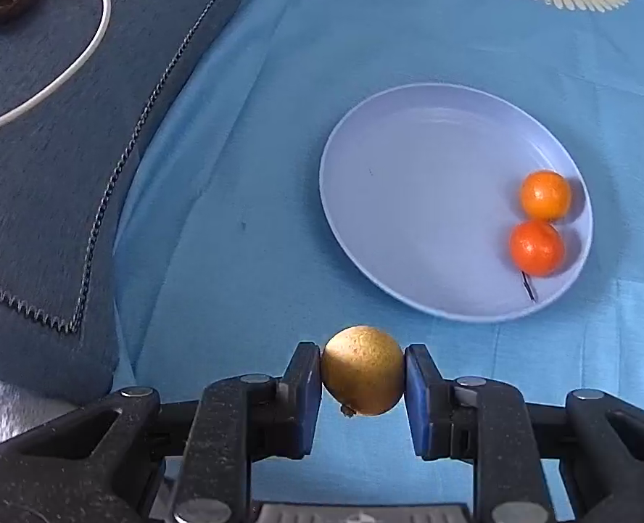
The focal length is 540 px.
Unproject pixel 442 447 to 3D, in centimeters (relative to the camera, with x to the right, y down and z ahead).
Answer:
(2.3, 3.7, 10.1)

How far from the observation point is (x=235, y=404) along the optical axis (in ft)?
0.308

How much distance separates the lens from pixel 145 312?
0.327 m

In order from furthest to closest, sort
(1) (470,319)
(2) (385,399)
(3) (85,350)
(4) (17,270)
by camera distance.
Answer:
(1) (470,319), (3) (85,350), (4) (17,270), (2) (385,399)

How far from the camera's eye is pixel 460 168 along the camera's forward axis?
377 millimetres

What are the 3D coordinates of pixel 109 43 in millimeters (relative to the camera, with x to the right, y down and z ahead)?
(-129, -127, 287)

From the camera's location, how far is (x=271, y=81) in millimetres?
416

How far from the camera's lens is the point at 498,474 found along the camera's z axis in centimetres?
7.0

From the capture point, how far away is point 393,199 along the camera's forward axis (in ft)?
1.190

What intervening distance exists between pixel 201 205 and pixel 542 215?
0.765 feet

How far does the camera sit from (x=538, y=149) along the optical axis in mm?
378

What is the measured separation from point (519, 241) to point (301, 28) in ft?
0.874

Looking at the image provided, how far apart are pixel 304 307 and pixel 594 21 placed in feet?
1.411

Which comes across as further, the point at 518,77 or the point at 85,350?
the point at 518,77

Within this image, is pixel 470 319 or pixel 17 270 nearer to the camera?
pixel 17 270

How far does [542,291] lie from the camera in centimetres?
33.0

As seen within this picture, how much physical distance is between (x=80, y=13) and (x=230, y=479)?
27.7 centimetres

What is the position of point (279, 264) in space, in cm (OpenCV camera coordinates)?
(-2.7, 0.2, 34.3)

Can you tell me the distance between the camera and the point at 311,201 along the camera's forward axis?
1.199 ft

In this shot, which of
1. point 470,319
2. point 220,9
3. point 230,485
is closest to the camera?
point 230,485

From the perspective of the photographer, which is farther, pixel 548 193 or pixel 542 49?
pixel 542 49

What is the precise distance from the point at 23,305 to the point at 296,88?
27.0 cm

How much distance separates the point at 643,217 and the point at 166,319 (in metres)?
0.359
